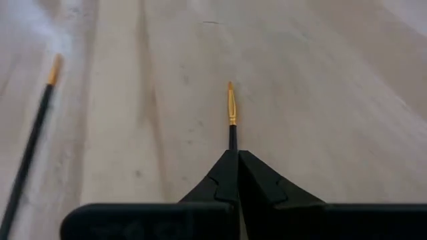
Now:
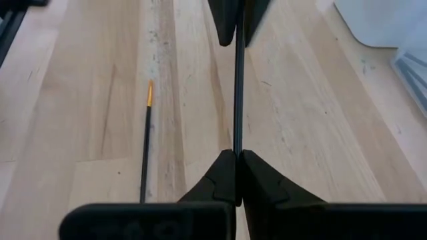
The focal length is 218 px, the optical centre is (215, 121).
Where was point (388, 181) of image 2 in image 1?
[408, 85]
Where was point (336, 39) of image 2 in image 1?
out of view
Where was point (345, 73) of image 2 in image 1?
out of view
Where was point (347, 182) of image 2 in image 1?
[334, 103]
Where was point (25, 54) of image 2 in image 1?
out of view
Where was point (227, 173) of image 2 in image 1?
on the gripper
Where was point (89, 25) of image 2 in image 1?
out of view
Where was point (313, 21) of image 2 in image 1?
out of view
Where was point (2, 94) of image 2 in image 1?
out of view
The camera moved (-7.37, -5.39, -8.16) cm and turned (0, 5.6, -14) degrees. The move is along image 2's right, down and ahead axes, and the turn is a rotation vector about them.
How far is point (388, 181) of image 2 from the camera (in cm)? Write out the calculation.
In image 1: (408, 85)
Lens distortion: small
Corrected for the turn = (408, 85) rotated by (0, -5.6, 14) degrees = (376, 129)
Disparity in y = 129 - 181 = -52 px
Pixels from centre = 129 - 121 = 8 px
Depth = (focal length * move down - pixels from centre * move ahead) / disparity = (218 * (-5.39) - 8 * (-8.16)) / (-52) = (-1175.02 - (-65.28)) / (-52) = -1109.74 / (-52) = 21.3 cm
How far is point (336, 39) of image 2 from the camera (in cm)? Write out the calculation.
In image 1: out of view, so can't triangulate
Depth ≈ 32.1 cm
